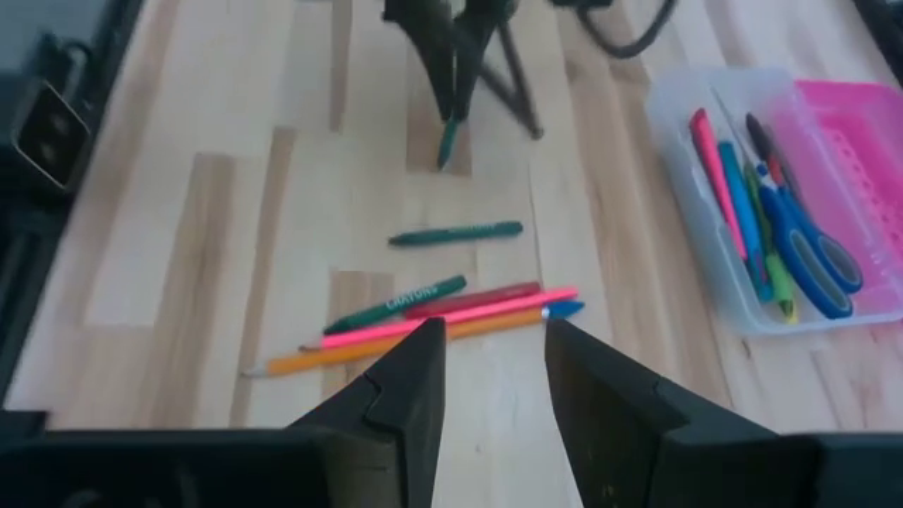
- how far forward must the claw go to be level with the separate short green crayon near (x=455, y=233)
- Approximately 19 cm
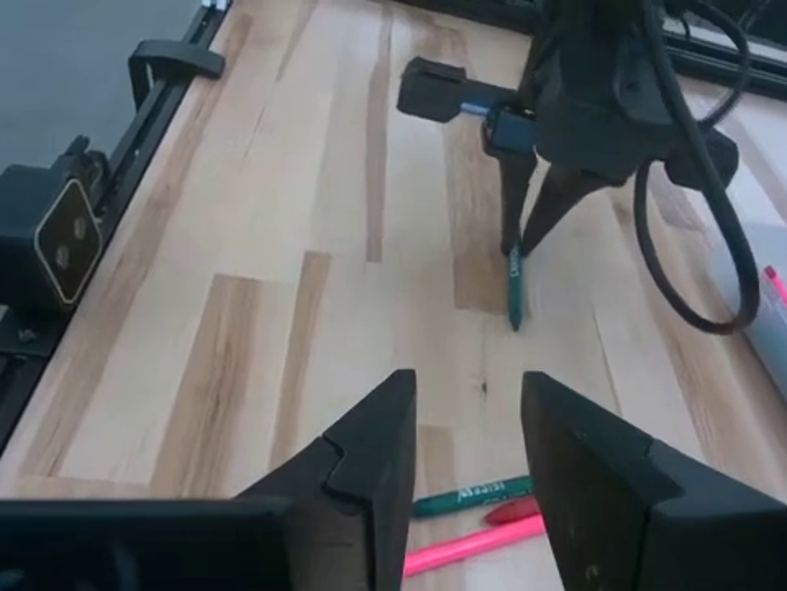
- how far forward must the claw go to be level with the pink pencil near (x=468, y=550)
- Approximately 7 cm
